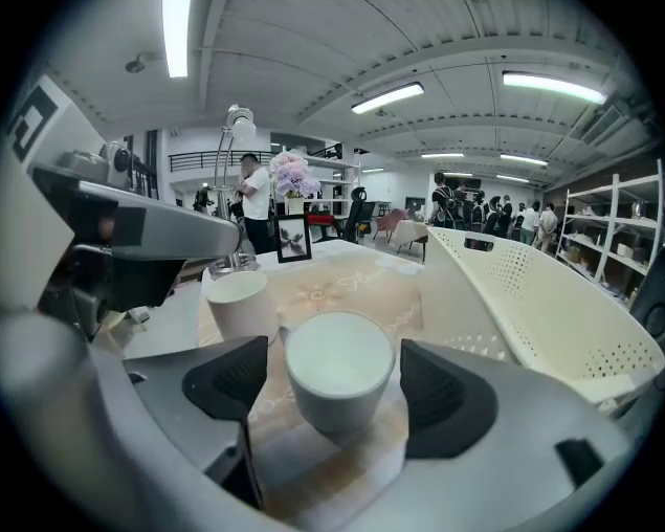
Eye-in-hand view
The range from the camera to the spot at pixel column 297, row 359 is 9.5 cm.
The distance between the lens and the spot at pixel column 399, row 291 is 34.2 cm.
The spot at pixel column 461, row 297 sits 10.5 cm from the camera.
